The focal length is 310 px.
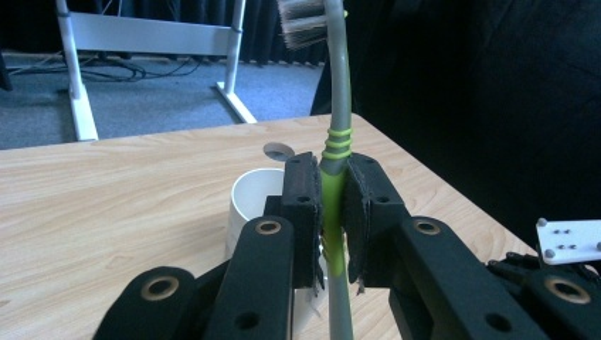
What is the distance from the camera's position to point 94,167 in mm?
350

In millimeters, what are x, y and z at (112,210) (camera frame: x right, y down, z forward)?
(-192, 41, 312)

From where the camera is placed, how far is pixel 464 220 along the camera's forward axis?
18.08 inches

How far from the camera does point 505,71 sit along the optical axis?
1.110 m

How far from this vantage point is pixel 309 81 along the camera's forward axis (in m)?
2.432

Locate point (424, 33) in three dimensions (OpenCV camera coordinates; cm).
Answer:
(54.4, -60.3, 134.4)

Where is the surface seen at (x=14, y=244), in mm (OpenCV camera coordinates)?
(-243, 63, 261)

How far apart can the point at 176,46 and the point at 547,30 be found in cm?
155.2

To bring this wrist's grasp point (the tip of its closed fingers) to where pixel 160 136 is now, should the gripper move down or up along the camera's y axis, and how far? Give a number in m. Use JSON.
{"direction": "up", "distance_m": 0.054}

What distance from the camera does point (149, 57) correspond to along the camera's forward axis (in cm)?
203.9

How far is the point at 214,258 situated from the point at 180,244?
3.7cm

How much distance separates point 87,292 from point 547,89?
1.312 meters

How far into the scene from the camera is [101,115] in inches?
56.39

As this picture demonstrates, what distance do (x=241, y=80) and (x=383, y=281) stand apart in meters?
2.175

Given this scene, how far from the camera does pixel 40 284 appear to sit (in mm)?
242

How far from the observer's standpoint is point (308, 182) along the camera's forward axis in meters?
0.091

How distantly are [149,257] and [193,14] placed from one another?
198.9 centimetres

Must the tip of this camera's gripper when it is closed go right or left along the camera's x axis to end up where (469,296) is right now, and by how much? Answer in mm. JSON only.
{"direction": "right", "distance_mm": 20}

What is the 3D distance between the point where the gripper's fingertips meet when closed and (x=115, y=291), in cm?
23.3

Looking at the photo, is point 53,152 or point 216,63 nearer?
point 53,152

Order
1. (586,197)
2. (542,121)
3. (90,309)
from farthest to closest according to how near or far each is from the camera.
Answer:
1. (542,121)
2. (586,197)
3. (90,309)

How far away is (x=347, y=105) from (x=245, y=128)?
423mm

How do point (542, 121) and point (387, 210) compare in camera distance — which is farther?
point (542, 121)

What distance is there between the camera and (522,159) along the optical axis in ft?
3.608

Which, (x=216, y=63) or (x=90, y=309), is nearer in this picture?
(x=90, y=309)

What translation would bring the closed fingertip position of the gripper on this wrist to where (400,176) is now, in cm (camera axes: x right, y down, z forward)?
(15.5, 0.3, 39.5)

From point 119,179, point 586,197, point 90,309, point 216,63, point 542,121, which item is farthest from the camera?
point 216,63
